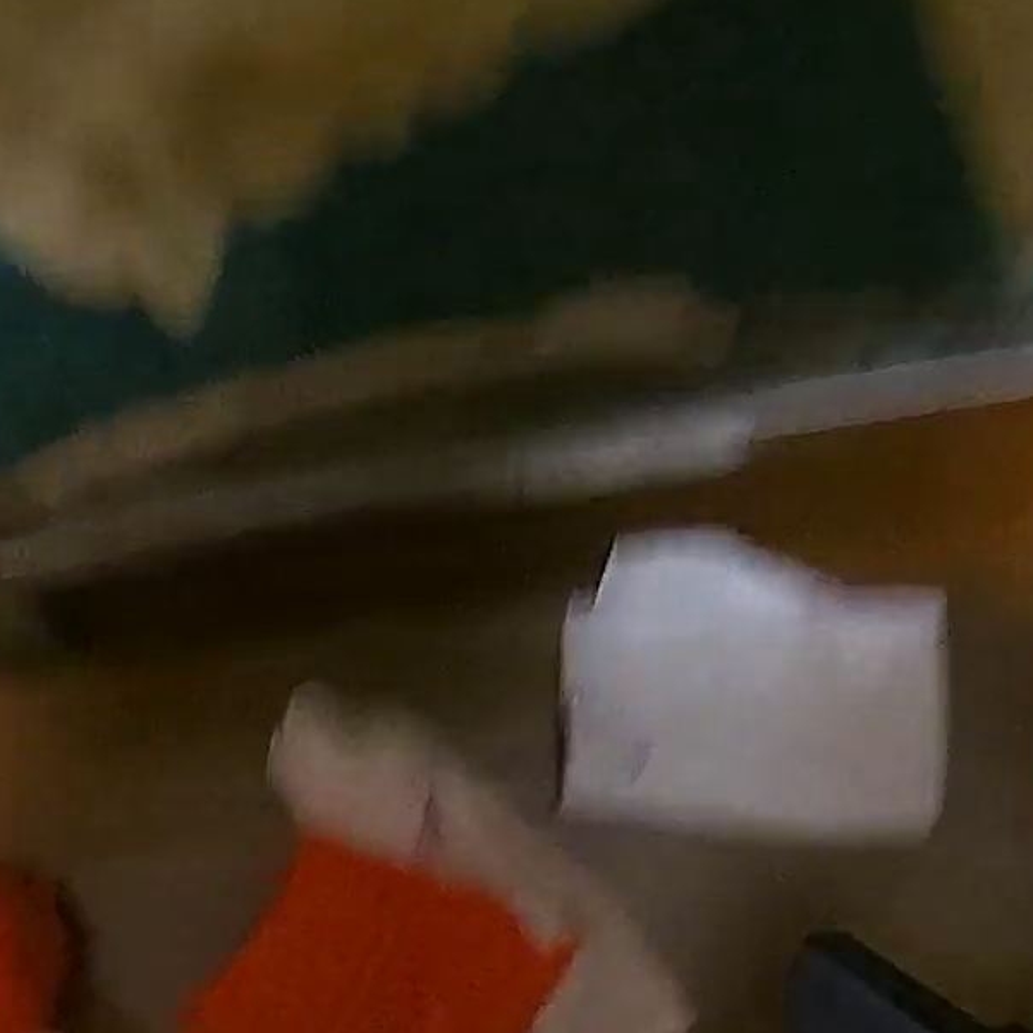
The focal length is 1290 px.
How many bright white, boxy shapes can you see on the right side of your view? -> Just one.
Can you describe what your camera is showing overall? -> The view is dark and badly blurred. A whitish blocky object sits right of centre, with something bright orange-red and pale beside it at the lower left and a dark object at the bottom edge. Behind them, a pale strip crosses the view, with dark green and yellowish-tan areas above it.
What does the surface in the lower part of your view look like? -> It is a dim, brownish surface that looks plain and blurry.
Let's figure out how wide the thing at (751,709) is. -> 9.6 cm
